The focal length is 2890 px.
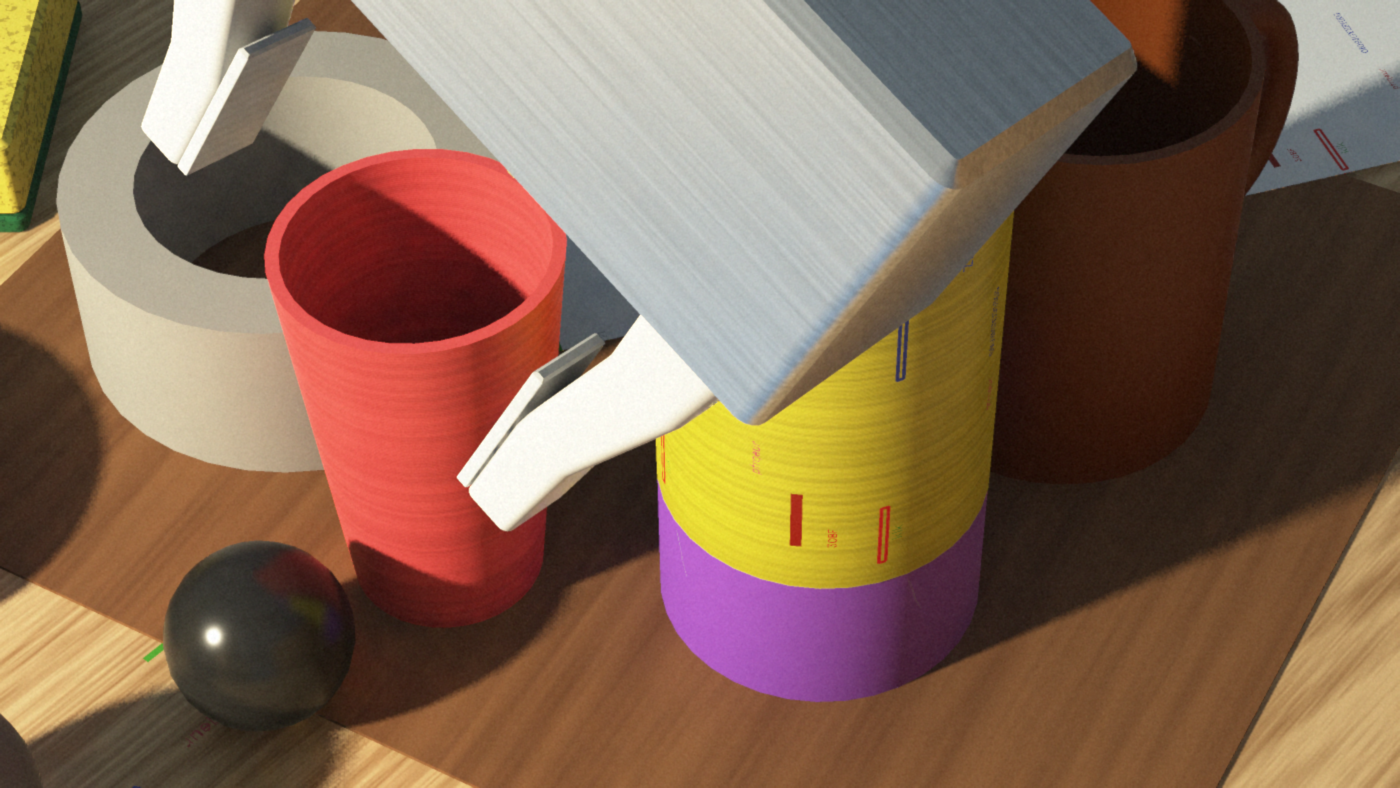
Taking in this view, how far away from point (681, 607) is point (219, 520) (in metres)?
0.12

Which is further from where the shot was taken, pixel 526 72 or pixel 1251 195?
pixel 1251 195

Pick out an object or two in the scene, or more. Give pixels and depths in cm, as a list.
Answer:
- ball [259,636]: 62.9 cm

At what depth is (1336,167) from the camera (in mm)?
789

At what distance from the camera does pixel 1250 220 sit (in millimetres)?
775

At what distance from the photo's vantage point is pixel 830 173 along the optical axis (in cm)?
35.1

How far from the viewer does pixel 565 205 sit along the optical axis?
15.01 inches

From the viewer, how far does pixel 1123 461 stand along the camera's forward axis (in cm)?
70.6

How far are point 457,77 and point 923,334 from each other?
217 mm

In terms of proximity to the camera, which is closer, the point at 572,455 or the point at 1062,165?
the point at 572,455

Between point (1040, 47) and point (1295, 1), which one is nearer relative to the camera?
point (1040, 47)

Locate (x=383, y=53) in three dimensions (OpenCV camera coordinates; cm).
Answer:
(-8.2, -8.9, 75.2)

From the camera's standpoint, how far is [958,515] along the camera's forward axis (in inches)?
25.05

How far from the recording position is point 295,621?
2.072 feet

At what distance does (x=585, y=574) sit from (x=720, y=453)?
87mm

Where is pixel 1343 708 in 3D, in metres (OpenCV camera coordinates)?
(0.147, 0.072, 0.661)

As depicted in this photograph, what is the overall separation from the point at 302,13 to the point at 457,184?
0.21 metres

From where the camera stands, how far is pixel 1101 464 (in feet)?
2.31
